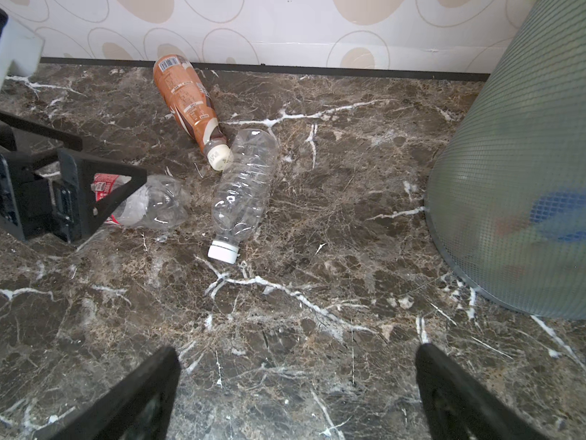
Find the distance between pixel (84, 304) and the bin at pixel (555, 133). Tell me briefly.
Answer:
Around 0.456 m.
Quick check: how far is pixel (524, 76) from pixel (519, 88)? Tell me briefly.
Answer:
About 0.006 m apart.
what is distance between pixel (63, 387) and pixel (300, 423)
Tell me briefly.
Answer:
I'd say 0.263 m.
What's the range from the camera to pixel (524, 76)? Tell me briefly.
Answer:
Looks like 0.150 m.
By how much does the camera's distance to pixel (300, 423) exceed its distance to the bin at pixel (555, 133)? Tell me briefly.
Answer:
Depth difference is 0.111 m.
